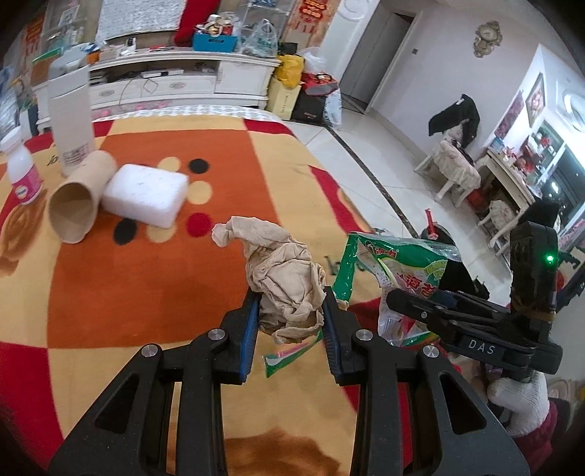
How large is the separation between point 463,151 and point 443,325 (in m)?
2.42

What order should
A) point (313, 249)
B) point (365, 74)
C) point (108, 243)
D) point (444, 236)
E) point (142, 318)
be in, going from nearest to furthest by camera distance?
1. point (142, 318)
2. point (108, 243)
3. point (313, 249)
4. point (444, 236)
5. point (365, 74)

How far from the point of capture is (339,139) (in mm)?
1798

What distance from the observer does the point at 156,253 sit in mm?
184

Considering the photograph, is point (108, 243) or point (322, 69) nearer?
point (108, 243)

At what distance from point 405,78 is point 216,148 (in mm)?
3322

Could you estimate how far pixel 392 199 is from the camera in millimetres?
1457

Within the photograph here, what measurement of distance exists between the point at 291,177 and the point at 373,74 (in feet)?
13.68

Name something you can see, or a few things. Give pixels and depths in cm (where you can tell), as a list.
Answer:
- stool [457, 176]: 152.6 cm
- small pink-labelled bottle [22, 168]
- tall white container [71, 125]
- white foam block [144, 194]: 18.4 cm
- white cabinet [176, 84]: 114.7 cm
- wrapper [395, 264]: 17.0 cm

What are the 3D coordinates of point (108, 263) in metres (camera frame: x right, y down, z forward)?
(-0.169, 0.023, 0.160)

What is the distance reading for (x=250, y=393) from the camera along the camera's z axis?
0.14 m

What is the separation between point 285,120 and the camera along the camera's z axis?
169.0 cm

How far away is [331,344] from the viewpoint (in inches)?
3.18

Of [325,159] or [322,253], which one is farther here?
[325,159]

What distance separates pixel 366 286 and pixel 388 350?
0.611 feet

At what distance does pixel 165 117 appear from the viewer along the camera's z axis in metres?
0.33

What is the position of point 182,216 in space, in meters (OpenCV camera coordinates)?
(-0.113, -0.024, 0.219)

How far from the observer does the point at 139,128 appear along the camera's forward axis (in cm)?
29.3
